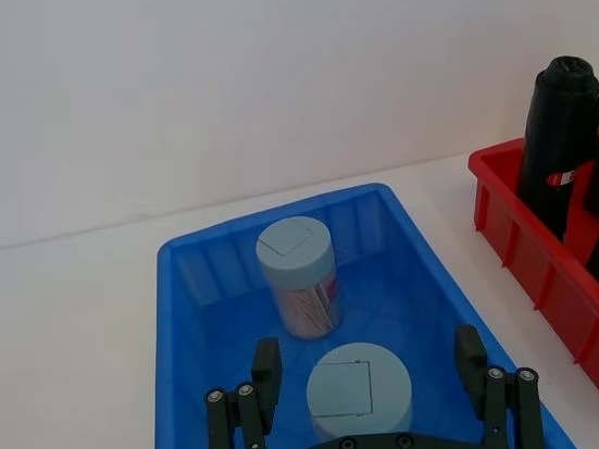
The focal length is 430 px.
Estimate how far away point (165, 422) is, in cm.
19.9
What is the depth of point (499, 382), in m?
0.15
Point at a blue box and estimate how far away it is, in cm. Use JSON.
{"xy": [404, 306], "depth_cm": 32.4}
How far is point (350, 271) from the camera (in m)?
0.36
